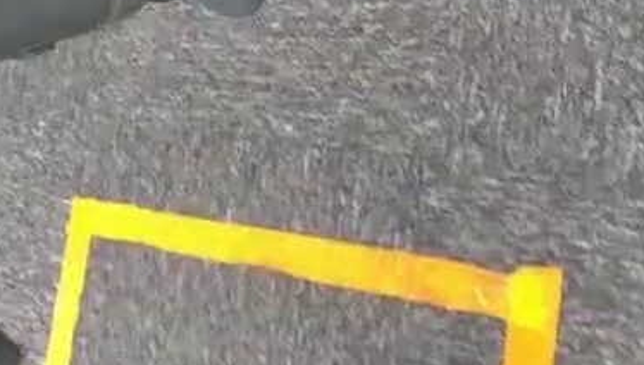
1. Where along the depth axis is point column 173, row 18, counting from the camera (centimetres)?
89.1 centimeters
2. What is the distance between the camera and point column 624, row 107 (centimetres)?
64.1 centimeters
3. Compare the depth of point column 414, row 202 and point column 186, row 24. Which is farther?
point column 186, row 24
4. Can you tell me whether point column 427, row 136 or point column 622, row 315 is closer to the camera?
point column 622, row 315
5. Please estimate how far point column 427, row 136 lies from point column 622, row 315. I need it in centimetres.
24.5 centimeters
